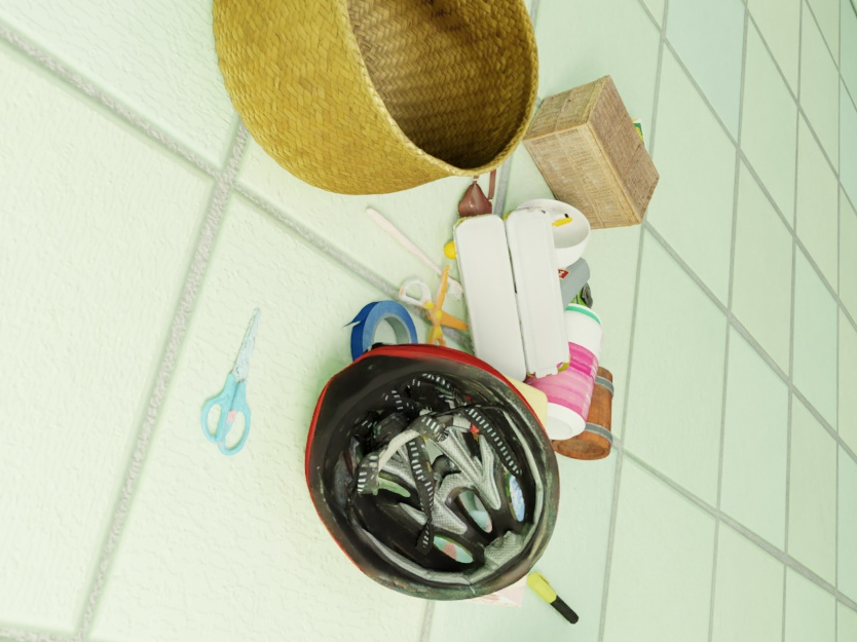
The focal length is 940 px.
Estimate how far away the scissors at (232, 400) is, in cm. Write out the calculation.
Opposite edges: (253, 310), (241, 449)
Actual size parallel to the image plane ≈ 12.3 cm
Apparent size = √((253 - 241)² + (449 - 310)²) = 140 px
Distance from the camera = focal length · actual size / apparent size = 940 · 12.3 / 140 = 82.6 cm
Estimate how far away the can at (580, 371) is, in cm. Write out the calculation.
Opposite edges: (578, 303), (551, 440)
Actual size parallel to the image plane ≈ 18.1 cm
Apparent size = √((578 - 551)² + (440 - 303)²) = 140 px
Distance from the camera = focal length · actual size / apparent size = 940 · 18.1 / 140 = 121.5 cm
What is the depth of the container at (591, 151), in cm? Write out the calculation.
Opposite edges: (557, 93), (627, 226)
Actual size parallel to the image plane ≈ 21.4 cm
Apparent size = √((627 - 557)² + (226 - 93)²) = 150 px
Distance from the camera = focal length · actual size / apparent size = 940 · 21.4 / 150 = 134.1 cm
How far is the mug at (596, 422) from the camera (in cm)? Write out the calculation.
Opposite edges: (610, 372), (559, 454)
Actual size parallel to the image plane ≈ 13.2 cm
Apparent size = √((610 - 559)² + (454 - 372)²) = 97 px
Distance from the camera = focal length · actual size / apparent size = 940 · 13.2 / 97 = 127.9 cm
